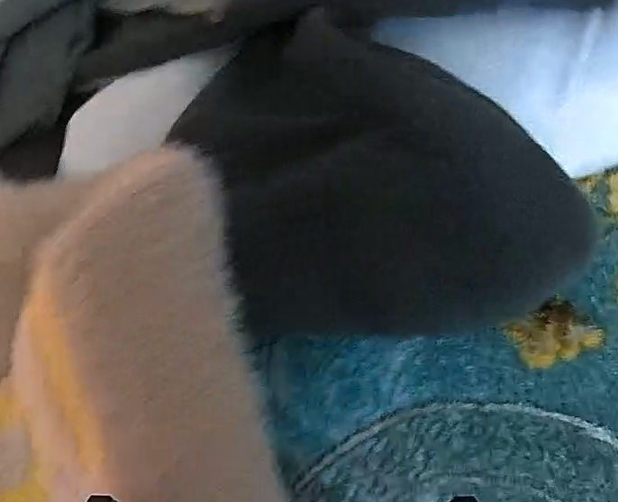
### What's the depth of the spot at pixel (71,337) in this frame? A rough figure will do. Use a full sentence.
In camera coordinates, the spot at pixel (71,337) has a depth of 114 millimetres.

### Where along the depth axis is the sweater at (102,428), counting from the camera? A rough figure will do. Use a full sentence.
The camera sees the sweater at (102,428) at a depth of 111 millimetres.

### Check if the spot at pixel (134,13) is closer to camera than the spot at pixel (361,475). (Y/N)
N

